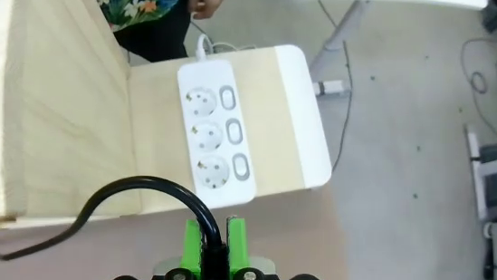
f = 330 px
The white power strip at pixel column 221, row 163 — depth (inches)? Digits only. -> 14.6
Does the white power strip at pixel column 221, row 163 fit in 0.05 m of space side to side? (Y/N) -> N.
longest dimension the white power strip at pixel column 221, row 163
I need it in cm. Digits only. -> 17.7
